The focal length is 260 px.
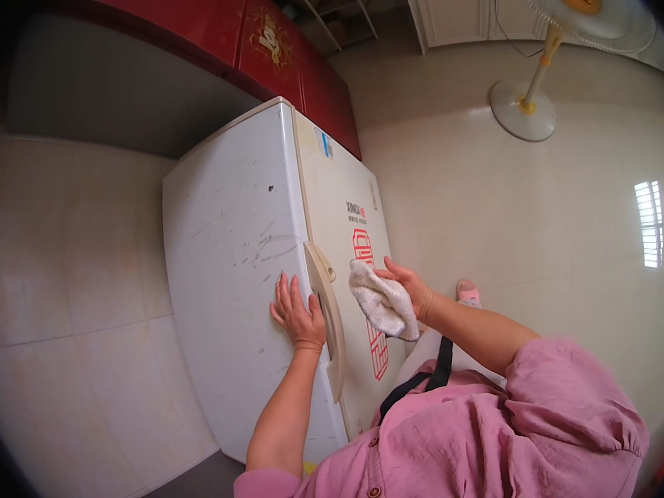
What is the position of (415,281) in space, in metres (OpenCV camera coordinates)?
(0.142, 0.056, 0.418)

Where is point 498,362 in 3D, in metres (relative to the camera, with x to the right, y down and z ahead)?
(0.234, 0.161, 0.279)

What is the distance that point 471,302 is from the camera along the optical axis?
3.331 ft

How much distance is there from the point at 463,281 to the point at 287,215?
922 mm

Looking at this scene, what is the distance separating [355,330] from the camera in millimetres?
696

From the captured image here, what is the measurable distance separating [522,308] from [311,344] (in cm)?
111.2

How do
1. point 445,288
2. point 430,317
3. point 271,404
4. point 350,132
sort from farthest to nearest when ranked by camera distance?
1. point 350,132
2. point 445,288
3. point 430,317
4. point 271,404

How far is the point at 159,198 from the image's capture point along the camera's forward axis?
750 millimetres

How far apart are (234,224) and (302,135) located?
0.890 feet

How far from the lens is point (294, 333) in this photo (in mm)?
464

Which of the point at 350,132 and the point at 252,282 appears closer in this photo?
the point at 252,282

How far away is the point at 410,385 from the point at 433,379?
6.1cm

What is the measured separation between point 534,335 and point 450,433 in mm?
194

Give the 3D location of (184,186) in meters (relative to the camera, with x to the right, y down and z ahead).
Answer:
(-0.440, -0.184, 0.652)

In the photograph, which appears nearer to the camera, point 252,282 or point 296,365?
point 296,365

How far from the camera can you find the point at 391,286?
0.41 m

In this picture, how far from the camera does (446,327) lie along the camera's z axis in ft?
1.19

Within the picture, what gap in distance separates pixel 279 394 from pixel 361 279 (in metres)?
0.24

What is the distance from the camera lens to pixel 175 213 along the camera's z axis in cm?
67.5

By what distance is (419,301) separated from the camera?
412mm

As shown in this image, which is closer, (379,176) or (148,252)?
(148,252)

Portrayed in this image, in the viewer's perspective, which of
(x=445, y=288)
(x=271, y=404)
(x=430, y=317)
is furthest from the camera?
(x=445, y=288)

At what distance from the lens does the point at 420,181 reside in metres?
1.21
